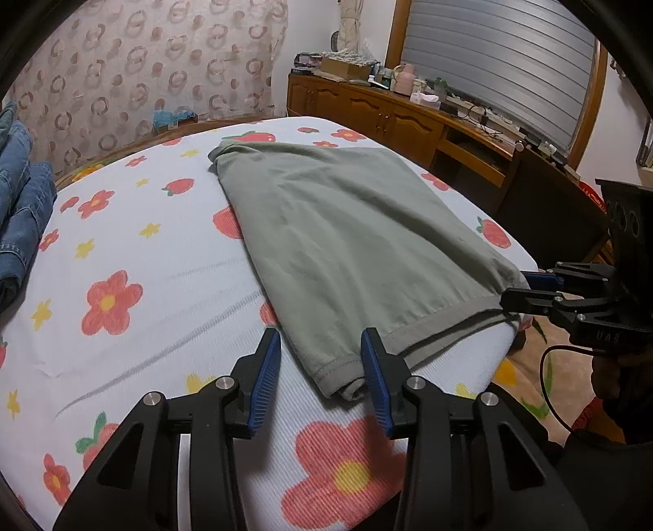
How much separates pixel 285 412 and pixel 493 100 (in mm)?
1816

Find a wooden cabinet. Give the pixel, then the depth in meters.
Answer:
(388, 119), 1.240 meters

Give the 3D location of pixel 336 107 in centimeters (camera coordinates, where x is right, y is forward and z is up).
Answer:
(11.9, 150.4, 119.6)

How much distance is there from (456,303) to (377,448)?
0.326 ft

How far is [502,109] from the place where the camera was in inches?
38.45

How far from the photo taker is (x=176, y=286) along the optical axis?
0.485 feet

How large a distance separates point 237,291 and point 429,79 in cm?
191.7

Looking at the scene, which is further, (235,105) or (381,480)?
(235,105)

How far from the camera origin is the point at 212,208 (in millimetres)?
205

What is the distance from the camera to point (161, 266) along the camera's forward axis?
0.16 metres

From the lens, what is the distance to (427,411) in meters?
0.06

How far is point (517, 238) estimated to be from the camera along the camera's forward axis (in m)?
0.71

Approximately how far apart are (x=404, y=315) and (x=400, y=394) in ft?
0.24

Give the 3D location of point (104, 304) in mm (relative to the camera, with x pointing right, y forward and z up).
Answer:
(-150, 128, -19)

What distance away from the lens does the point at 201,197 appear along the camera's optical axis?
215 millimetres

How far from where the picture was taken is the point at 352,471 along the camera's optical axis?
9.2 centimetres

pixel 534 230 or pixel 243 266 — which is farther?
pixel 534 230

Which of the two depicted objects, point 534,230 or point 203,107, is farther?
point 203,107
